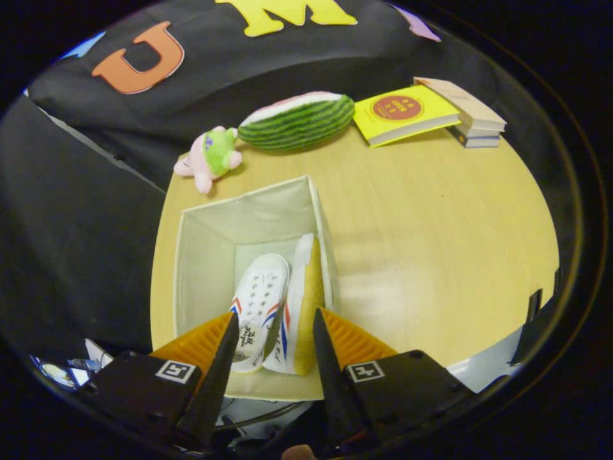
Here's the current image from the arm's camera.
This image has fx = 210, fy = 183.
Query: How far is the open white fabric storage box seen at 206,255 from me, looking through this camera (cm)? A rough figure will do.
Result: 30 centimeters
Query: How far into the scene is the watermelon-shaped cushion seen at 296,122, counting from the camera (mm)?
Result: 386 millimeters
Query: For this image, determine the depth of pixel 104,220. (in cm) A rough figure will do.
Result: 54 centimeters
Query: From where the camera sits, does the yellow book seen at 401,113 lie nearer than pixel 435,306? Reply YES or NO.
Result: NO
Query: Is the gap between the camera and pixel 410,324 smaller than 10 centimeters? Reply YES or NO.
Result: NO
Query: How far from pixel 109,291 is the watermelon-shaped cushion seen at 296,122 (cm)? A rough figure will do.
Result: 100 centimeters
